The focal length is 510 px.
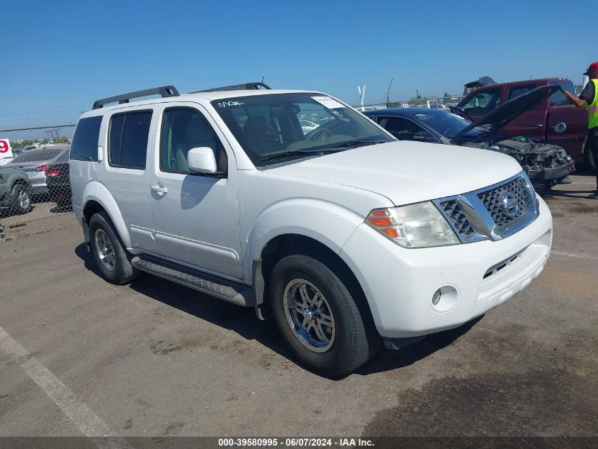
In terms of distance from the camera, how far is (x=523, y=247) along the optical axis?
3.35 metres

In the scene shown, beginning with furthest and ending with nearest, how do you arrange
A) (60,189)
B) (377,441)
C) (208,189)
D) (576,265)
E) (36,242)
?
(60,189), (36,242), (576,265), (208,189), (377,441)

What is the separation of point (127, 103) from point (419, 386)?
13.4 ft

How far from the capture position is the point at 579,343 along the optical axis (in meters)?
3.67

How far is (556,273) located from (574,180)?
5946mm

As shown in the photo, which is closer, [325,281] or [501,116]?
[325,281]

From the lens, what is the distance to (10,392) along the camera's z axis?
3.86 metres

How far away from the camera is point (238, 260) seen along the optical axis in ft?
13.1

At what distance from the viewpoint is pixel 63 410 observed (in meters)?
3.53

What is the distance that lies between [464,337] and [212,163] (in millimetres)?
2340

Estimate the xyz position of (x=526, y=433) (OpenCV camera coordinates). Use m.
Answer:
(1.23, 1.13, 2.76)

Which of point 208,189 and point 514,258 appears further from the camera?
point 208,189

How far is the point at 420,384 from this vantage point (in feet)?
11.1

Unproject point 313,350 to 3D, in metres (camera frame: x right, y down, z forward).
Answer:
(0.10, 0.87, 3.56)

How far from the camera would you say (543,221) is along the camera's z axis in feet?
12.0

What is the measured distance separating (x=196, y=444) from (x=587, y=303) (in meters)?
3.37

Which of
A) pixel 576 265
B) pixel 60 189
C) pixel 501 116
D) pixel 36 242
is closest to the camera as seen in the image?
pixel 576 265

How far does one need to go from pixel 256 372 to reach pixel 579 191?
24.9 ft

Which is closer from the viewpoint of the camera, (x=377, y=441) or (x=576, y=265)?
(x=377, y=441)

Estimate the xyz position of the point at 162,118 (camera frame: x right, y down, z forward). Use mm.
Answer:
(-1259, -975, 4723)

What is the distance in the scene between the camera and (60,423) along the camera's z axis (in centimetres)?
337

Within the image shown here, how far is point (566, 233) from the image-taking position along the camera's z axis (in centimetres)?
647

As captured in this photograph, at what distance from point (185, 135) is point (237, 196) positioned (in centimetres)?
103
